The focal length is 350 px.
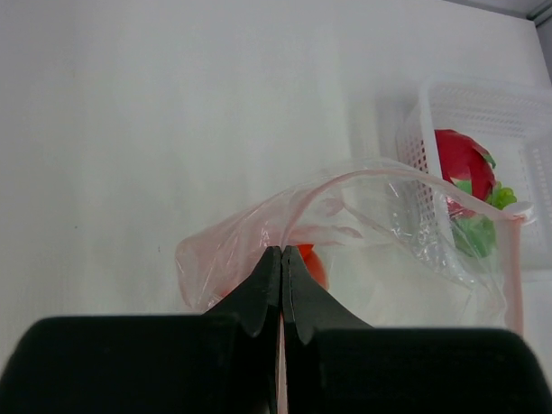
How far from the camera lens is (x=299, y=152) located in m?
0.469

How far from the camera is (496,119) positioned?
0.540 meters

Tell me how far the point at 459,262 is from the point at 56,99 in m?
0.545

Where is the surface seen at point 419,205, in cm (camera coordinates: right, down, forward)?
(19.9, -0.2, 48.4)

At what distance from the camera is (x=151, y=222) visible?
1.277ft

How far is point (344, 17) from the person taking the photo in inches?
21.78

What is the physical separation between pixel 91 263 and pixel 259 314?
339mm

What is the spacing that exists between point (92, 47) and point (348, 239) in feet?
1.272

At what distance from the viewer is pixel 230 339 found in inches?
1.50

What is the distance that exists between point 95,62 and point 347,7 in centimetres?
38.8

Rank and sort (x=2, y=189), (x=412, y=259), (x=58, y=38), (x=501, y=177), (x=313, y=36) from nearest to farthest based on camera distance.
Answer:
(x=2, y=189)
(x=58, y=38)
(x=412, y=259)
(x=313, y=36)
(x=501, y=177)

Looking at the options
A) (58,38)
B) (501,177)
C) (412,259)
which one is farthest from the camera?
(501,177)

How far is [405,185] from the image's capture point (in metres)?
0.496

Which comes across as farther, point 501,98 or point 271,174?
point 501,98

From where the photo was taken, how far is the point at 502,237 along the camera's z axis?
0.497 metres

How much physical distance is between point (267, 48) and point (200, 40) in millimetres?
92

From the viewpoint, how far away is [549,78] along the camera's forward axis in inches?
27.80

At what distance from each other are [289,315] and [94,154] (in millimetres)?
377

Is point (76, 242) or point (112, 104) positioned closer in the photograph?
point (76, 242)

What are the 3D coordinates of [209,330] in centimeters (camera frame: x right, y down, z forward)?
(-0.6, 1.2, 3.4)

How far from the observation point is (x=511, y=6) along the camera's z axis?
70.2 centimetres

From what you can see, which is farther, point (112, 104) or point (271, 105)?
point (271, 105)

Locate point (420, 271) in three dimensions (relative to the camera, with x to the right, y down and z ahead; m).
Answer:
(0.201, 0.090, 0.483)
